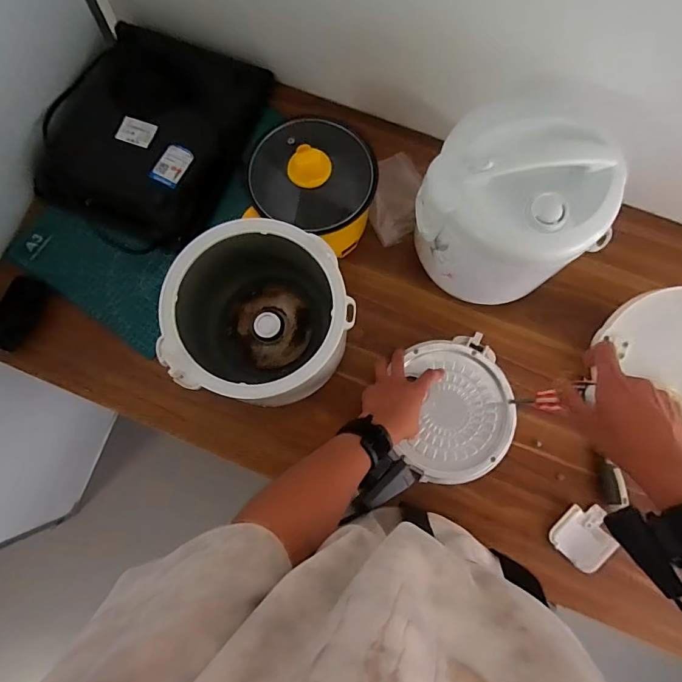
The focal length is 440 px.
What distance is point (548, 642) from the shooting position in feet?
0.95

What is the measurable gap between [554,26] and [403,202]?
1.089ft

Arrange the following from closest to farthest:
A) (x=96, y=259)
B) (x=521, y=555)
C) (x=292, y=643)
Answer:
(x=292, y=643) → (x=521, y=555) → (x=96, y=259)

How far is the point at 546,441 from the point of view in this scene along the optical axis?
0.63 m

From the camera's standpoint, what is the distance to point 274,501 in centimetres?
39.5

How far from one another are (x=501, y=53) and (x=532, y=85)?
0.229ft

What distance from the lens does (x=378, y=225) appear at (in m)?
0.70

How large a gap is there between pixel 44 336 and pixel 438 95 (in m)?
0.72

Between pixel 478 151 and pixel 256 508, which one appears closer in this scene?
pixel 256 508

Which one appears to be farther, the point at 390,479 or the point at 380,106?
the point at 380,106

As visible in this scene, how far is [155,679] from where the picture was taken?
0.716 ft

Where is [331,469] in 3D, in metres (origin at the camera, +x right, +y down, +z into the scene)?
(-0.009, 0.127, 0.431)

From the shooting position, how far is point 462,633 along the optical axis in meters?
0.28

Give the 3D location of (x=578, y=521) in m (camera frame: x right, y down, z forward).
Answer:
(0.320, 0.244, 0.588)

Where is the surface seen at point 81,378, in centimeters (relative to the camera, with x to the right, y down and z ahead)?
(-38.3, 5.5, 64.3)

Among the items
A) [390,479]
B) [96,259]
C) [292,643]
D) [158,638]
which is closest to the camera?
[158,638]

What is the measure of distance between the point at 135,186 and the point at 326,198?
30.1cm

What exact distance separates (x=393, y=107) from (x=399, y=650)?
737 millimetres

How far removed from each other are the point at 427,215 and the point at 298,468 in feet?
1.09

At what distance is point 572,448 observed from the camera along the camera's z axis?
0.62m

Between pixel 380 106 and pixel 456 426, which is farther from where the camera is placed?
pixel 380 106

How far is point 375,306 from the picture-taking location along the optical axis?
677mm

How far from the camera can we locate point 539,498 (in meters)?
0.61
